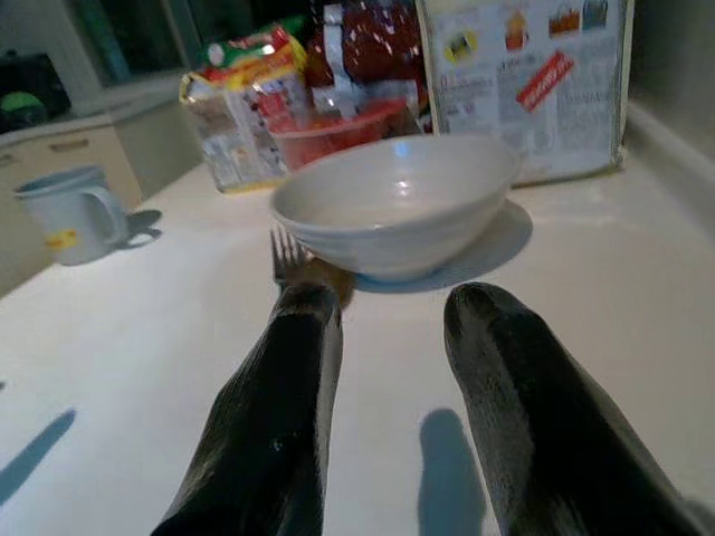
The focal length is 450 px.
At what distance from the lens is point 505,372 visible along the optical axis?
0.226 ft

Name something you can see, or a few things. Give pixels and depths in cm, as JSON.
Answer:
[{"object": "bowl", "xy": [393, 201], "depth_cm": 33.7}]

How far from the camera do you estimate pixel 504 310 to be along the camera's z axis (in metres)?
0.083

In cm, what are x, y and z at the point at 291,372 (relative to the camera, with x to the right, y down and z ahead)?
(-1.0, 1.6, 6.6)

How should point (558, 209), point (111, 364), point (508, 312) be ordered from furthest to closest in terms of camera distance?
point (558, 209), point (111, 364), point (508, 312)

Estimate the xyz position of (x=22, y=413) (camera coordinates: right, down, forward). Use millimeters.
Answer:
(-186, 84, 253)

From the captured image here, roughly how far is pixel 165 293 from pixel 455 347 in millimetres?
296

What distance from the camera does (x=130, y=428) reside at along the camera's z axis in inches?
8.87

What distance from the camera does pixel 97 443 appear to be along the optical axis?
0.724 feet

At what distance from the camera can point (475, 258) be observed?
0.296 metres

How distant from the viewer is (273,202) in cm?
28.6

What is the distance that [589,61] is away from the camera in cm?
31.6

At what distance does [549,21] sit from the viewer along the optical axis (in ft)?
1.013

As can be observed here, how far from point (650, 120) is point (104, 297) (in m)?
0.455

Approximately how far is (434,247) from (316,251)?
70 mm

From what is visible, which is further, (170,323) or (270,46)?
(270,46)

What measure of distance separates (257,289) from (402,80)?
0.241m

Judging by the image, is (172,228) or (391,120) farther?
(172,228)
